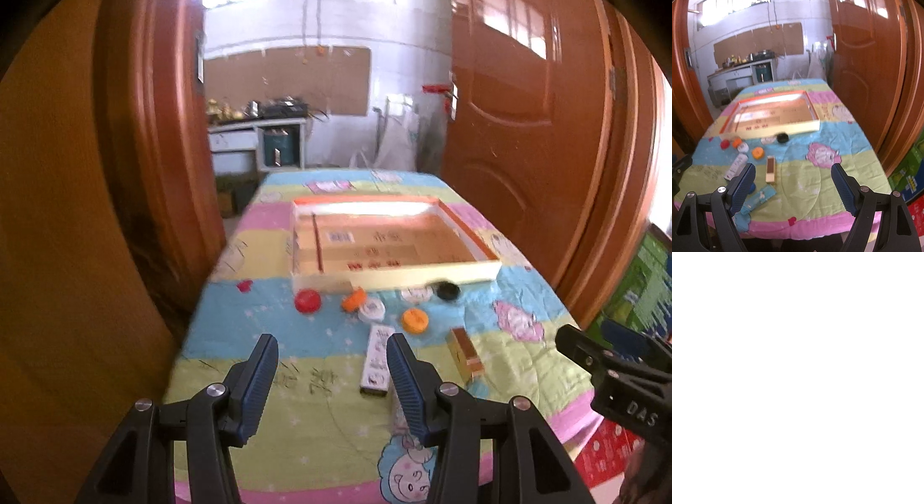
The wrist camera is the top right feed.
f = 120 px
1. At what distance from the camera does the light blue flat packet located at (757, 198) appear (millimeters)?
176 mm.
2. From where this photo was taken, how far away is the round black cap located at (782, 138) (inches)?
11.8 in.
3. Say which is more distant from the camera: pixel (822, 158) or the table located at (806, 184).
Pixel (822, 158).
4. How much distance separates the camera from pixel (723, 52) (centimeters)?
170.9 cm.
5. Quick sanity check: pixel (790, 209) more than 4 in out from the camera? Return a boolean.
True
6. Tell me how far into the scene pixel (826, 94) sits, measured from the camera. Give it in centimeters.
53.3 cm.
